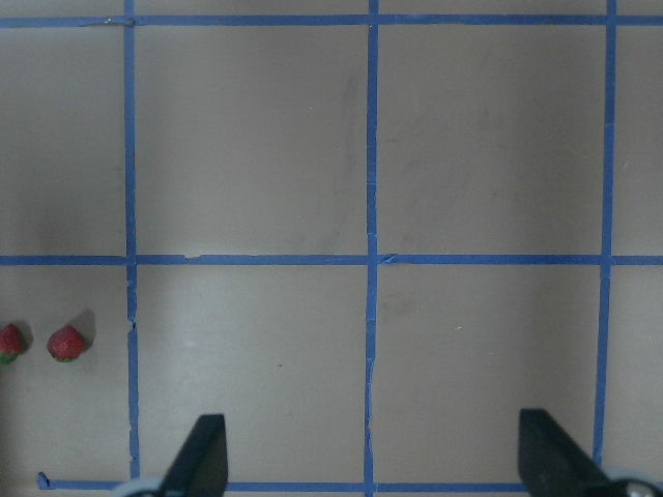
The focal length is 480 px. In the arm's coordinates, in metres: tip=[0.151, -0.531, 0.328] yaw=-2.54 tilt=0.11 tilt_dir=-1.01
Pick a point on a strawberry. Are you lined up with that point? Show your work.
Strawberry: pixel (65, 346)
Where the gripper would land: (347, 309)
Error right in the picture ≈ -0.274 m
Error up in the picture ≈ -0.027 m
Picture right, in the arm's axes = (cos(yaw), sin(yaw)) = (cos(-2.54), sin(-2.54)) = (-0.824, -0.566)
Picture up, in the arm's axes = (-sin(yaw), cos(yaw)) = (0.566, -0.824)
Move = error right × picture right + error up × picture up = -0.274 × (-0.824, -0.566) + (-0.027) × (0.566, -0.824) = (0.210, 0.177) m
Goal = tip + move = (0.151, -0.531) + (0.210, 0.177) = (0.361, -0.354) m
Distance to move = √(0.210² + 0.177²) = 0.275 m
Lined up (within 0.02 m)? 0.275 ≥ 0.02, so no
